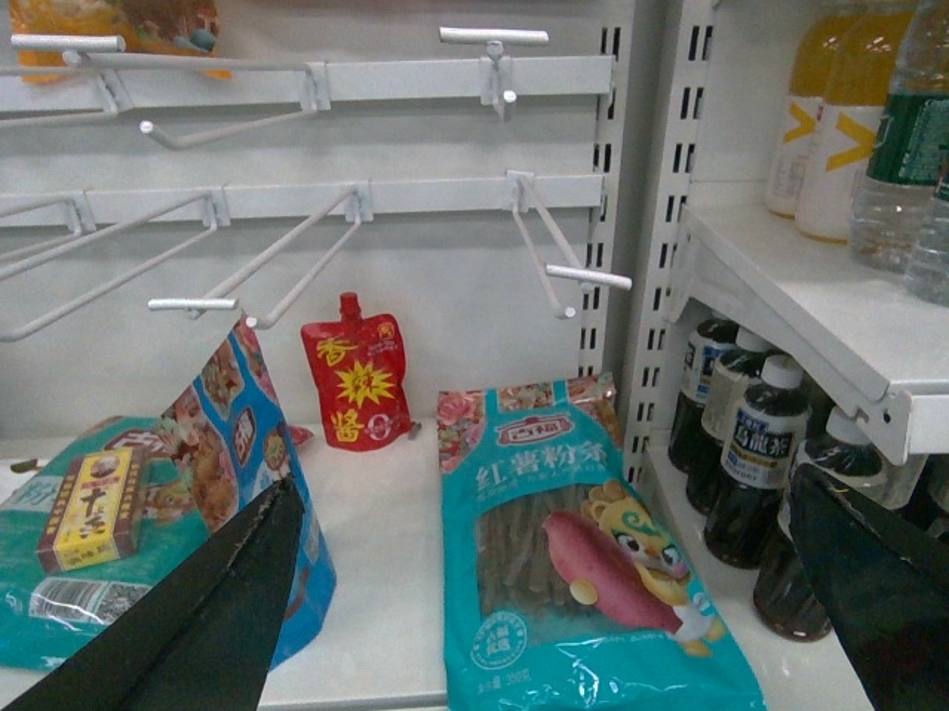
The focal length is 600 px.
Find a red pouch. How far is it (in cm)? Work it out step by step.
Pixel: (356, 387)
Edges: (315, 382), (406, 360)
Size in pixels = sqrt((406 - 315)^2 + (382 - 360)^2) = 94 px
Real size: about 9.5 cm
Depth = focal length * real size / size in pixels = 600 * 9.5 / 94 = 60.6 cm
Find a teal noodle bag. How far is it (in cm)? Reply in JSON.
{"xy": [571, 565], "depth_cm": 44.5}
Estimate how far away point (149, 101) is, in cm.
49.5
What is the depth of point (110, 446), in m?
0.553
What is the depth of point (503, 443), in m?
0.600
